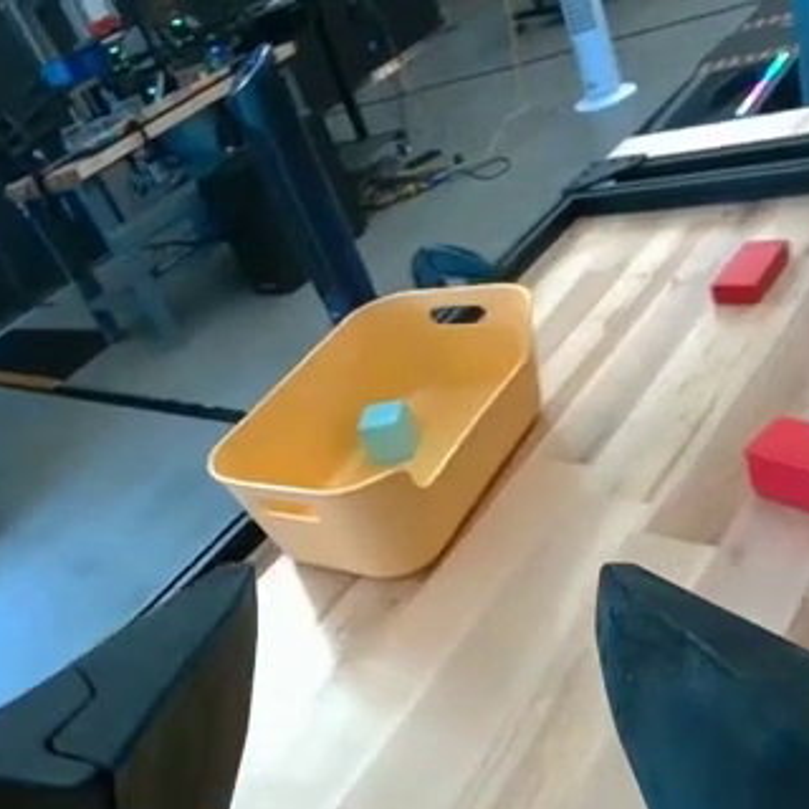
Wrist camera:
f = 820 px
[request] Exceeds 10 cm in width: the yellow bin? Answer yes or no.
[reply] Yes.
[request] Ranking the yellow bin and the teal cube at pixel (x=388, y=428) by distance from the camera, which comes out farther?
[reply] The teal cube.
